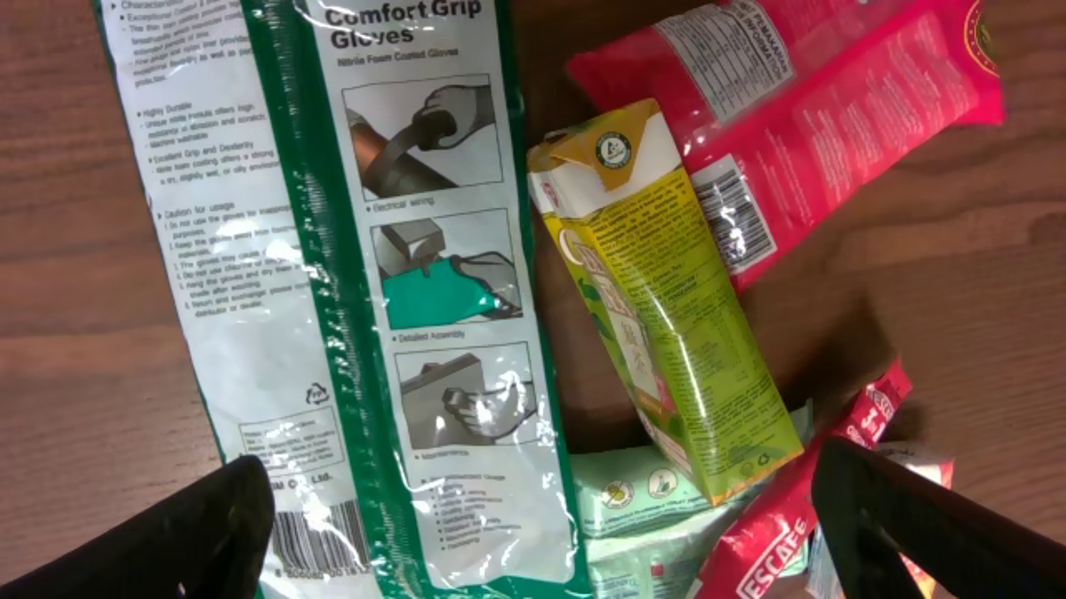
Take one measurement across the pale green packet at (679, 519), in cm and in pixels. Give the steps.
Physical span ≈ 6.8 cm
Edge pixels: (583, 531), (740, 513)
Span in the image = √((740 - 583)² + (531 - 513)²) = 158 px
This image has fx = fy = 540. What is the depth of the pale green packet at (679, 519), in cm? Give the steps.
Depth = focal length × physical span / span in the image = 540 × 6.8 / 158 = 23.2 cm
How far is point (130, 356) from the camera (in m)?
0.20
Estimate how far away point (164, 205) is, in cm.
18.5
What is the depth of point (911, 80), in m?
0.19
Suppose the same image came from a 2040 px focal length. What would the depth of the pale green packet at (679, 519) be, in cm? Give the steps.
Depth = focal length × physical span / span in the image = 2040 × 6.8 / 158 = 87.8 cm
